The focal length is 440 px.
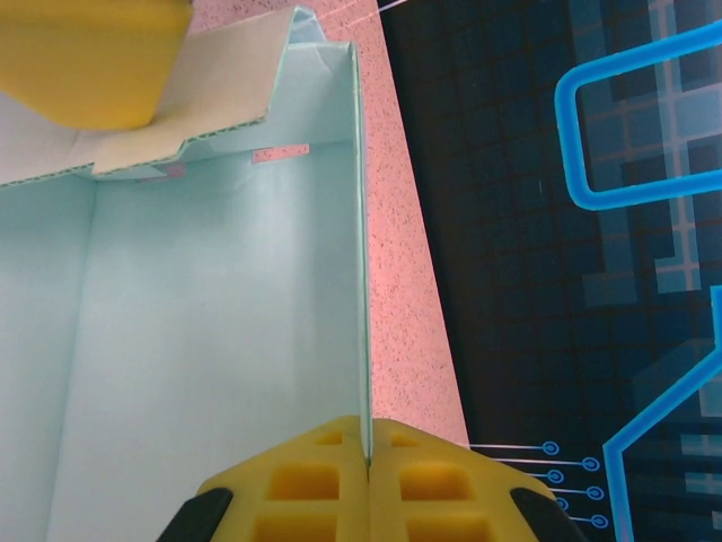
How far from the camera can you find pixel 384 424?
0.281 feet

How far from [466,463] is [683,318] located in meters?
0.446

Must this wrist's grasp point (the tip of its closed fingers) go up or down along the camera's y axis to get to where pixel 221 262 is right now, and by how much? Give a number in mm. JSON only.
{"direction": "up", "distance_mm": 39}

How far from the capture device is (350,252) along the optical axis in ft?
0.499

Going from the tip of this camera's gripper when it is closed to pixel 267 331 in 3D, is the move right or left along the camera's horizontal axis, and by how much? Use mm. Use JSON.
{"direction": "left", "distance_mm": 34}

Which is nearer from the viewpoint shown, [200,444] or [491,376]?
[200,444]

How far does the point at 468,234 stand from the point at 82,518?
41.1cm

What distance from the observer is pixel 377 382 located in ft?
1.090

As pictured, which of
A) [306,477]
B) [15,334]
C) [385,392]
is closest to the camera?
[306,477]

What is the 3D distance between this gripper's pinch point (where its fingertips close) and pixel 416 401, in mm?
313

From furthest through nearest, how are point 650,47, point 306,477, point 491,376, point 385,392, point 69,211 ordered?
point 491,376, point 650,47, point 385,392, point 69,211, point 306,477

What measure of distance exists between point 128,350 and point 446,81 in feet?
1.312

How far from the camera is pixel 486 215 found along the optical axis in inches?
18.24

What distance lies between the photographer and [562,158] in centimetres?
42.0

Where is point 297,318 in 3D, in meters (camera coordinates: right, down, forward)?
(-0.022, 0.015, 0.152)

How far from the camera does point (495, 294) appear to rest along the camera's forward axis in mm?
481

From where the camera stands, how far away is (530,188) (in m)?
0.439

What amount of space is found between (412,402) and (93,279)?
0.285 meters

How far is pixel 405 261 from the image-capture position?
410mm

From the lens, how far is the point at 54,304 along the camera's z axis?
0.146 metres

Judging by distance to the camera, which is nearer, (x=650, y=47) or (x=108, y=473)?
(x=108, y=473)

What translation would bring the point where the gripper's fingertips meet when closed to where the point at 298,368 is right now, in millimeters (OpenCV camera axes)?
(-23, -4, 54)

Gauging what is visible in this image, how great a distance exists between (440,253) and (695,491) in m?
0.355

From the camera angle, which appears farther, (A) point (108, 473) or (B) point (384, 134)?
(B) point (384, 134)

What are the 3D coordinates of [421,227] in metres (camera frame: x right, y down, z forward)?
(0.061, -0.050, 0.459)

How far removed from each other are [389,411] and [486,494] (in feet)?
0.958

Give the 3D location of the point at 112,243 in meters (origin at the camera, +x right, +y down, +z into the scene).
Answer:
(-0.094, -0.012, 0.165)
